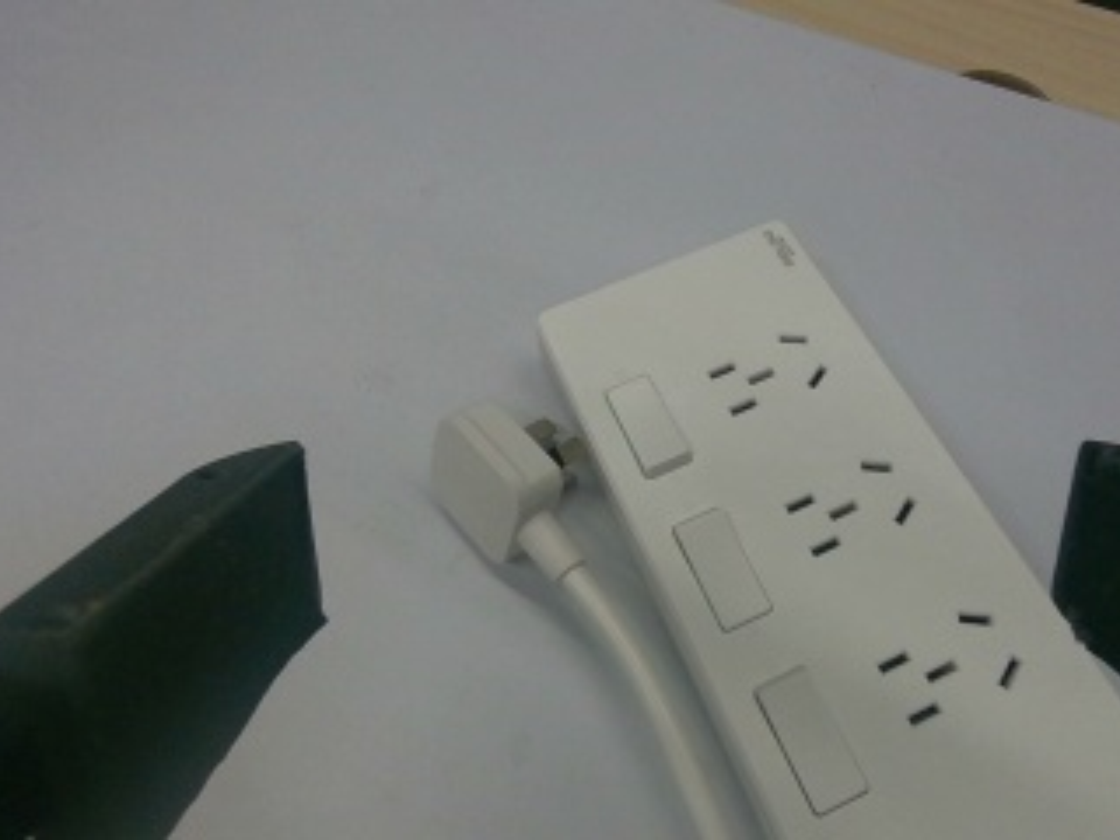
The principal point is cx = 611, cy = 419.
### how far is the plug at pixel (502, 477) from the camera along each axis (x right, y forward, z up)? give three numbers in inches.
(-1.1, 7.6, -0.6)

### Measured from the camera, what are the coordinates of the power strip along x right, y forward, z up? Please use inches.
(2.8, 6.8, -2.7)

